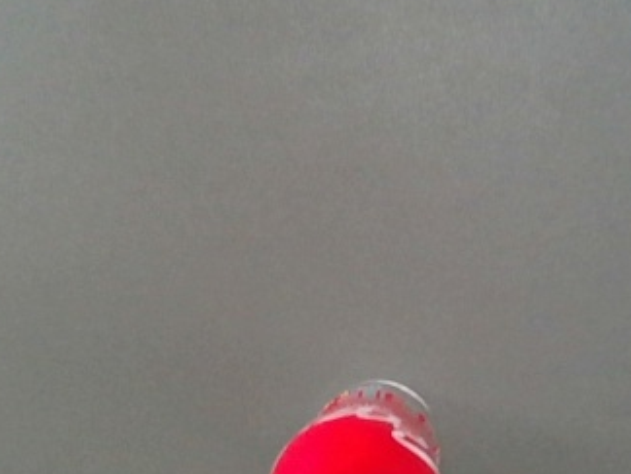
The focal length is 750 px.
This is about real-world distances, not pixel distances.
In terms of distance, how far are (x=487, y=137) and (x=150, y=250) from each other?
6.21 inches

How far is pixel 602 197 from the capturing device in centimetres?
32.2

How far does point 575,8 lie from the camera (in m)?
0.33

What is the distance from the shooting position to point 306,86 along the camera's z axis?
0.34 metres

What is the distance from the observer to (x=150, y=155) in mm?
347

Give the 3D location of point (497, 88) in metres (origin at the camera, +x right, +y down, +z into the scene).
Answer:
(0.079, -0.064, 0.332)

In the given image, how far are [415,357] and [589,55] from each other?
0.492 ft

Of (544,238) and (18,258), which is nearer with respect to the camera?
(544,238)

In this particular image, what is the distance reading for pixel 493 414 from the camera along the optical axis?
31.8 centimetres

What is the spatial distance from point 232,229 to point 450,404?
12.4cm

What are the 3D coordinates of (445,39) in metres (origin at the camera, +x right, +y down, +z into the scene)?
(0.057, -0.085, 0.337)

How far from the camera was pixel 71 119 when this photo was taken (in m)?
0.35

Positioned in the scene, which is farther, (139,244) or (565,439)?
(139,244)

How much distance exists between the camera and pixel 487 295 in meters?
0.32

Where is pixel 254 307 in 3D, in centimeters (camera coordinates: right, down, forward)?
(-2.7, 3.2, 33.5)

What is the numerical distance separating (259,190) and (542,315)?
0.14 meters

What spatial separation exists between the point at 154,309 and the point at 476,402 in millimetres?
149

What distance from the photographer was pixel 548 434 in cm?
31.5

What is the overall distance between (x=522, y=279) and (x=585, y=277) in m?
0.03

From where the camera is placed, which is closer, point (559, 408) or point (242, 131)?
point (559, 408)

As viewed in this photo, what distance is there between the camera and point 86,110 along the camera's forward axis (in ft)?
1.16
